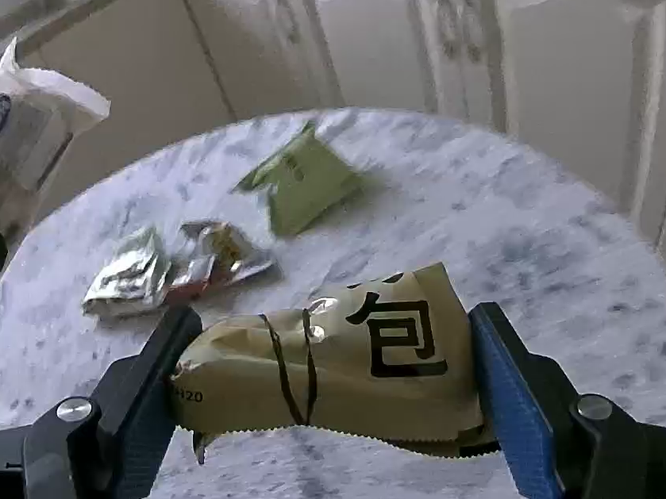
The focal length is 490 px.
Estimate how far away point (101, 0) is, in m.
1.018
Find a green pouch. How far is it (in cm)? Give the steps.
Position in the image: (302, 176)
Edge pixels: (268, 210), (335, 153)
Apparent size = √((335 − 268)² + (210 − 153)²) = 88 px
Physical size ≈ 5.8 cm
Distance = focal length × physical size ÷ apparent size = 490 × 5.8 ÷ 88 = 32.3 cm
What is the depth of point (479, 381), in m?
0.095
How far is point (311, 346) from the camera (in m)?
0.095
